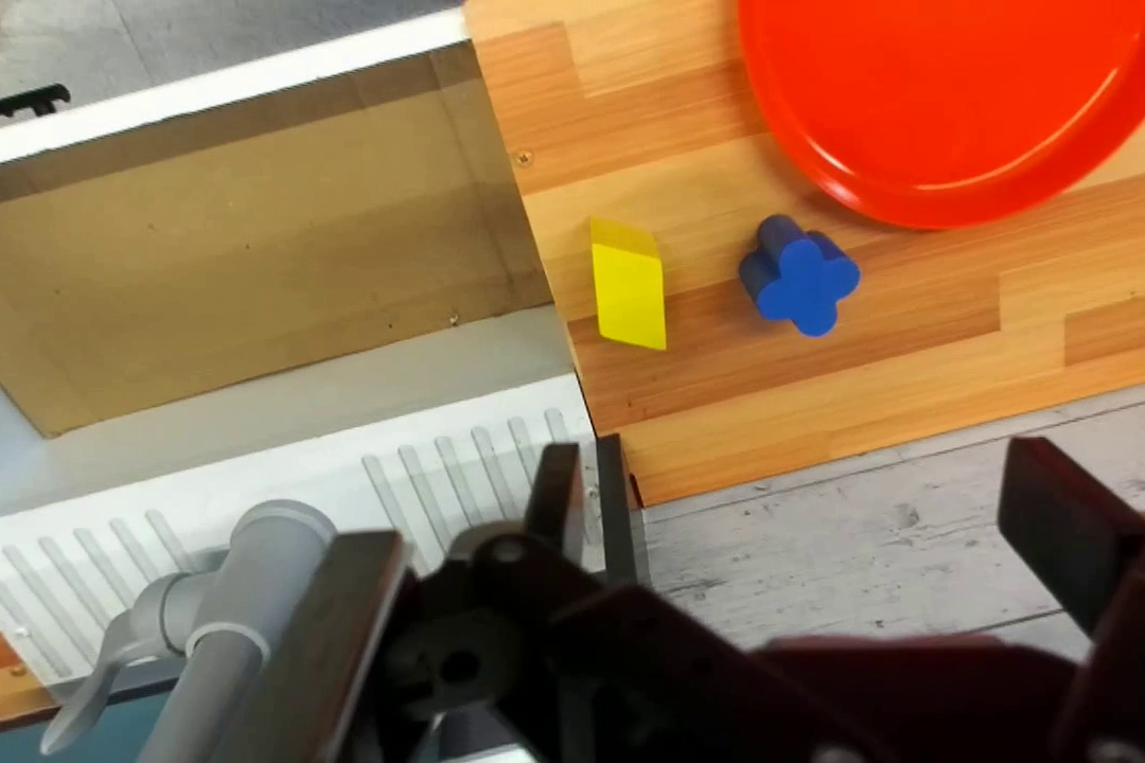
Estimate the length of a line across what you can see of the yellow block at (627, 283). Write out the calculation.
Physical size ≈ 2.7 cm
Endpoints: (594, 286), (663, 281)
Size in pixels = √((663 − 594)² + (286 − 281)²) = 69 px
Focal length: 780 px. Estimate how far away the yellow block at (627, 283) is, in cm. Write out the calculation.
Depth = focal length × physical size / size in pixels = 780 × 2.7 / 69 = 30.5 cm
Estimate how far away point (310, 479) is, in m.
0.40
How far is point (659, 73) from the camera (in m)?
0.31
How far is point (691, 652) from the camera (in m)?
0.09
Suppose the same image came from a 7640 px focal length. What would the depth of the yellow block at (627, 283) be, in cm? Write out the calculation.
Depth = focal length × physical size / size in pixels = 7640 × 2.7 / 69 = 299.0 cm
